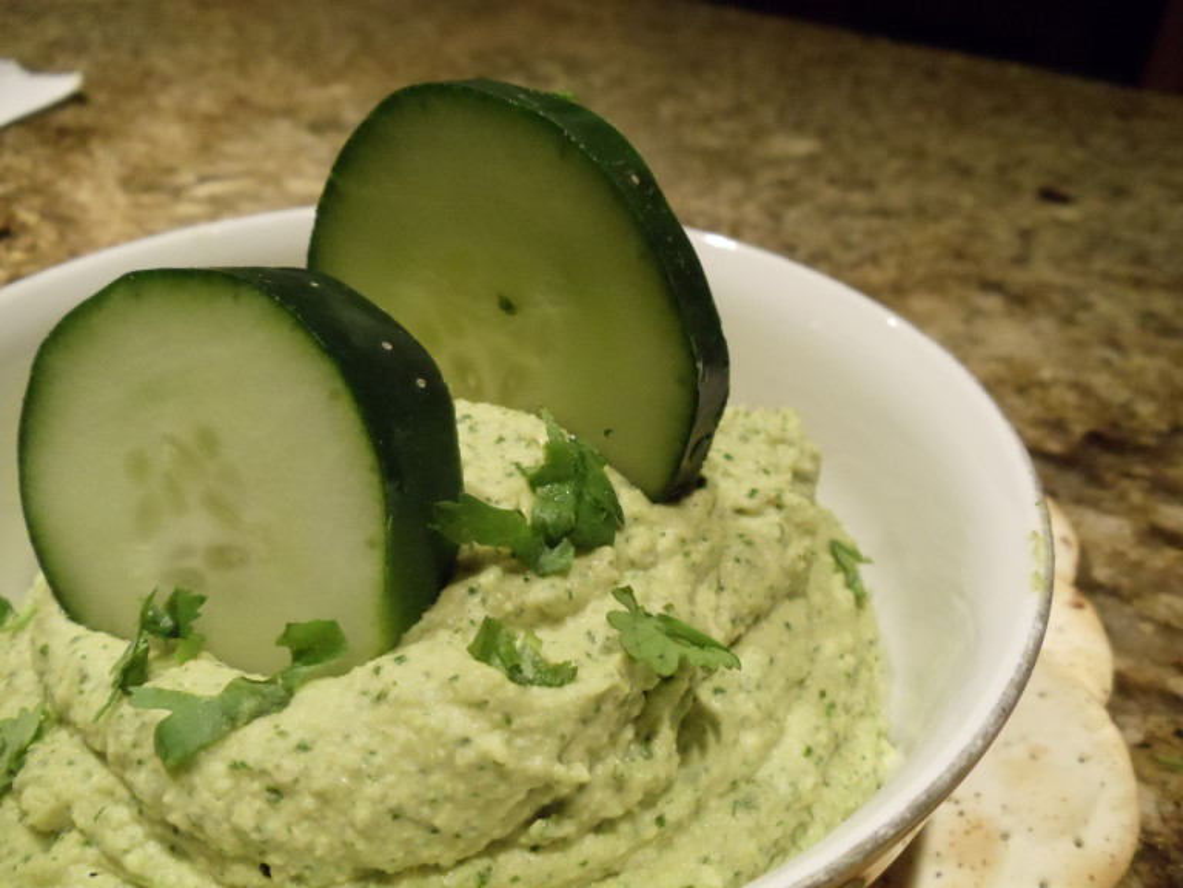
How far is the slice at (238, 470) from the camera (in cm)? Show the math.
Edge pixels: (19, 470), (462, 473)
True span ≈ 5.0 cm
Span in the image = √((462 - 19)² + (473 - 470)²) = 443 px
Focal length ≈ 1510 px
Depth = focal length · true span / span in the image = 1510 · 5.0 / 443 = 17.0 cm
